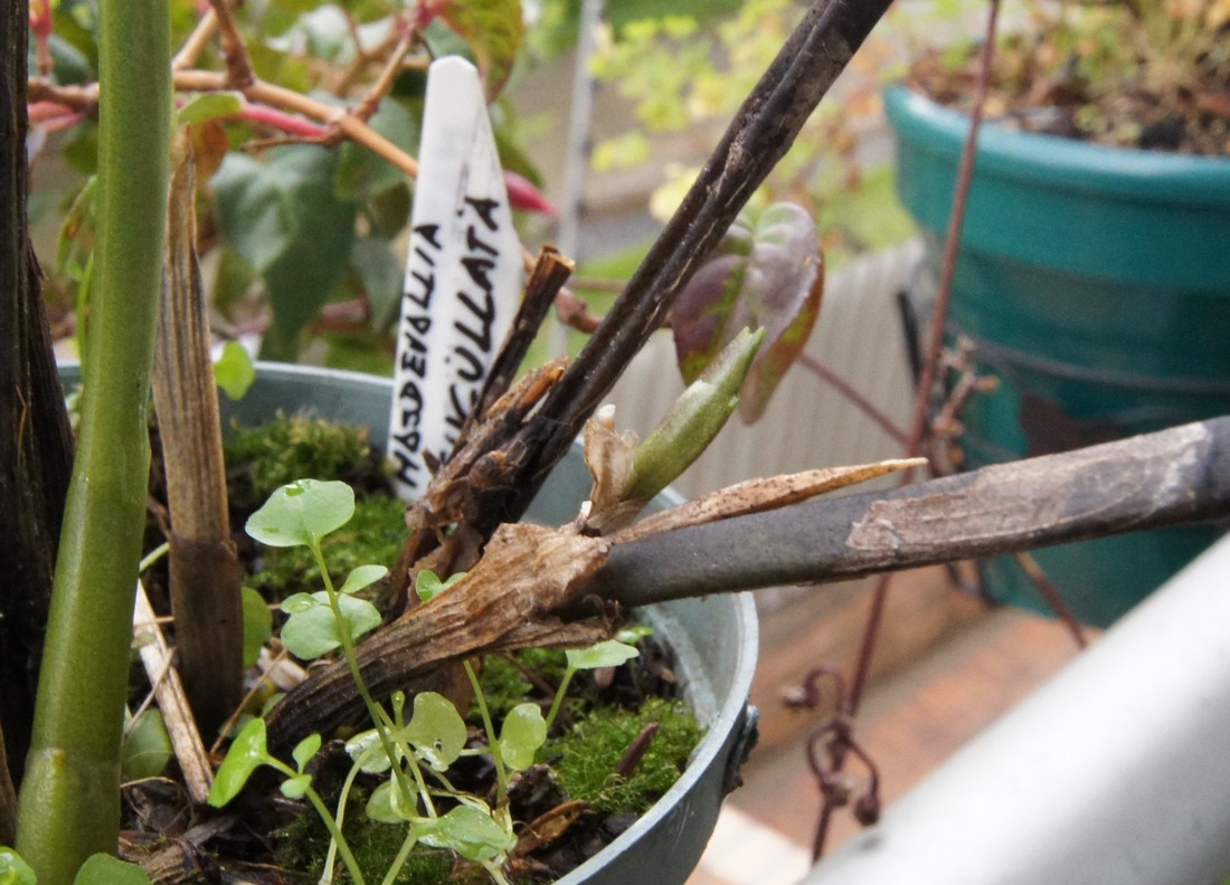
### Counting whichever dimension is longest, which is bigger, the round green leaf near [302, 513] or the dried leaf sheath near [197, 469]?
the dried leaf sheath

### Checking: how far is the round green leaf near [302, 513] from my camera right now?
23.7 cm

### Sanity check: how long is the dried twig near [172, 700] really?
3.5 cm

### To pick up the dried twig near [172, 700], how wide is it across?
0.5 cm

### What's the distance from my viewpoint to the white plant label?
30.6 cm

